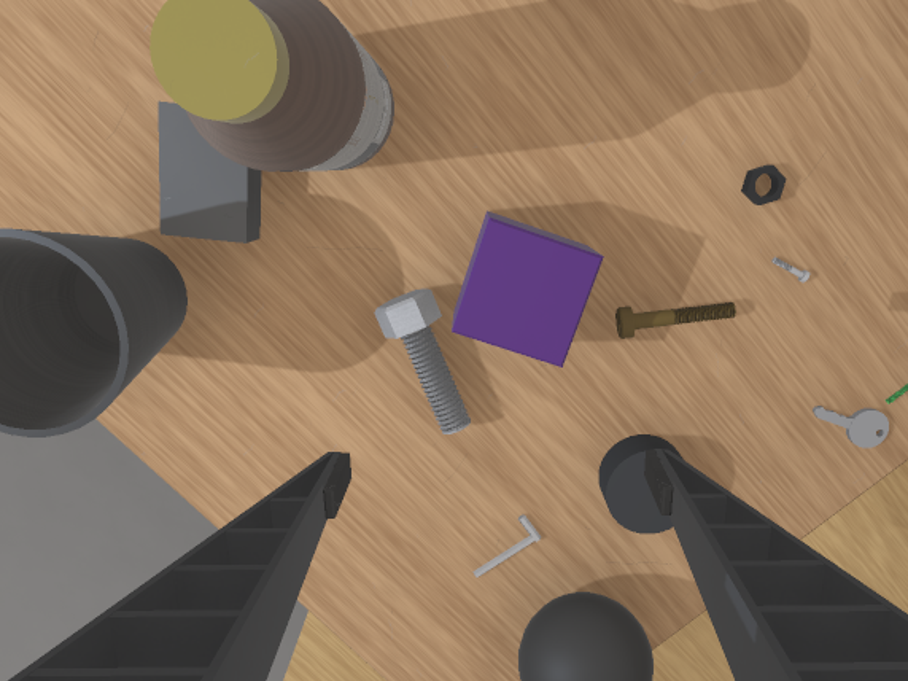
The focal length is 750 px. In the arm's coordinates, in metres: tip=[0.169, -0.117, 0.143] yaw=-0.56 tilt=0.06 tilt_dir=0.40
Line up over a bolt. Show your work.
Bolt: pixel (423, 350)
Going straight down, the gripper lands at: (485, 337)
Error right in the image ≈ -0.029 m
Error up in the image ≈ -0.012 m
Image right, in the arm's axes = (cos(yaw), sin(yaw)) = (cos(-0.56), sin(-0.56)) = (0.847, -0.531)
Image up, in the arm's axes = (-sin(yaw), cos(yaw)) = (0.531, 0.847)
Move = error right × image right + error up × image up = -0.029 × (0.847, -0.531) + (-0.012) × (0.531, 0.847) = (-0.031, 0.005) m
Target = tip + move = (0.169, -0.117) + (-0.031, 0.005) = (0.138, -0.112) m
Distance to move = √((-0.031)² + 0.005²) = 0.031 m
Lined up to begin with (within 0.02 m)? 0.031 ≥ 0.02, so no
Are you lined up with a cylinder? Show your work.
Cylinder: pixel (632, 484)
Going straight down, the gripper lands at: (485, 337)
Error right in the image ≈ 0.071 m
Error up in the image ≈ -0.081 m
Image right, in the arm's axes = (cos(yaw), sin(yaw)) = (cos(-0.56), sin(-0.56)) = (0.847, -0.531)
Image up, in the arm's axes = (-sin(yaw), cos(yaw)) = (0.531, 0.847)
Move = error right × image right + error up × image up = 0.071 × (0.847, -0.531) + (-0.081) × (0.531, 0.847) = (0.017, -0.106) m
Target = tip + move = (0.169, -0.117) + (0.017, -0.106) = (0.186, -0.223) m
Distance to move = √(0.017² + (-0.106)²) = 0.107 m
Lined up (within 0.02 m)? 0.107 ≥ 0.02, so no
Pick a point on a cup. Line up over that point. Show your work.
Cup: pixel (70, 325)
Going straight down, the gripper lands at: (485, 337)
Error right in the image ≈ -0.190 m
Error up in the image ≈ 0.002 m
Image right, in the arm's axes = (cos(yaw), sin(yaw)) = (cos(-0.56), sin(-0.56)) = (0.847, -0.531)
Image up, in the arm's axes = (-sin(yaw), cos(yaw)) = (0.531, 0.847)
Move = error right × image right + error up × image up = -0.190 × (0.847, -0.531) + 0.002 × (0.531, 0.847) = (-0.160, 0.103) m
Target = tip + move = (0.169, -0.117) + (-0.160, 0.103) = (0.009, -0.014) m
Distance to move = √((-0.160)² + 0.103²) = 0.190 m
Lined up to begin with (within 0.02 m)? 0.190 ≥ 0.02, so no
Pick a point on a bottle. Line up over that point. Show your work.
Bottle: pixel (261, 75)
Going straight down, the gripper lands at: (485, 337)
Error right in the image ≈ -0.055 m
Error up in the image ≈ 0.092 m
Image right, in the arm's axes = (cos(yaw), sin(yaw)) = (cos(-0.56), sin(-0.56)) = (0.847, -0.531)
Image up, in the arm's axes = (-sin(yaw), cos(yaw)) = (0.531, 0.847)
Move = error right × image right + error up × image up = -0.055 × (0.847, -0.531) + 0.092 × (0.531, 0.847) = (0.002, 0.107) m
Target = tip + move = (0.169, -0.117) + (0.002, 0.107) = (0.171, -0.010) m
Distance to move = √(0.002² + 0.107²) = 0.107 m
Lined up to begin with (within 0.02 m)? 0.107 ≥ 0.02, so no
